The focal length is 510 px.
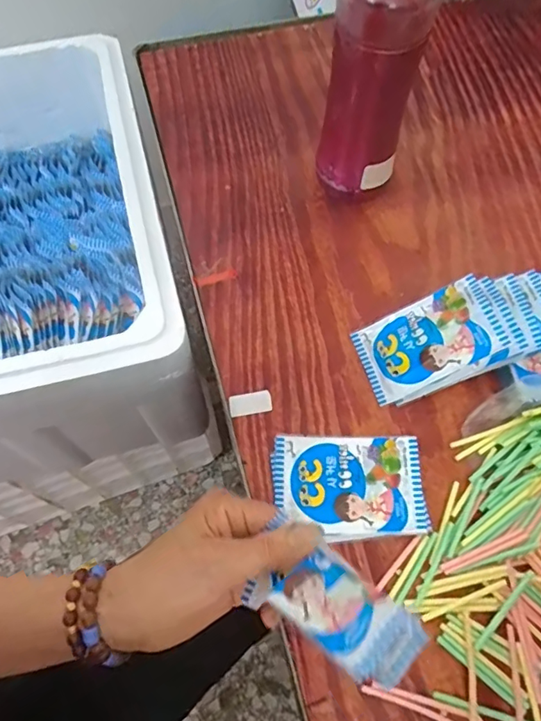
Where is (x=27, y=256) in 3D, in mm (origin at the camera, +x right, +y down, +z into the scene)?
(-274, -117, 578)

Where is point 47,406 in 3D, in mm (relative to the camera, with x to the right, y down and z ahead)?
(-182, 37, 418)

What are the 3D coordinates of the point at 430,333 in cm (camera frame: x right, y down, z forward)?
(12.1, -2.0, 38.8)

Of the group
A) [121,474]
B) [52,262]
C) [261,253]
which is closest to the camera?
[261,253]

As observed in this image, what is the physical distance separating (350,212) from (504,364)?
7.83 inches

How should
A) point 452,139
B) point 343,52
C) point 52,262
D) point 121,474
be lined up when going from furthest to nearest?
1. point 121,474
2. point 52,262
3. point 452,139
4. point 343,52

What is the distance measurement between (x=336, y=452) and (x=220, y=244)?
0.700ft

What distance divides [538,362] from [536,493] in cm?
9.7

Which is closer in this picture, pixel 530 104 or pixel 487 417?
pixel 487 417

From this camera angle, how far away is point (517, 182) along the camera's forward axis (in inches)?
19.48

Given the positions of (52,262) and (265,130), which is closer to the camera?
(265,130)

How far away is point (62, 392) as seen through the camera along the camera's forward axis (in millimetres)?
402

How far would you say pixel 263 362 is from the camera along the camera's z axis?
0.41 m

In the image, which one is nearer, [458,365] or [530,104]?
[458,365]

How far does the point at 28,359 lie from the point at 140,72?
1.149 feet

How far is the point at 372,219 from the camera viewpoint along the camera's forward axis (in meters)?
0.48

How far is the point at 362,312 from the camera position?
437 millimetres

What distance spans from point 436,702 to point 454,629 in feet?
0.14

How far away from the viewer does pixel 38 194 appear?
0.62m

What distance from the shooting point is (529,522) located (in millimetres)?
350

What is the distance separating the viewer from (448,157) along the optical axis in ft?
1.67

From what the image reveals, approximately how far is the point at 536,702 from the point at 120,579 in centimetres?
26.3

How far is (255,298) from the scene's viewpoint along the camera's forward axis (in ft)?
1.44
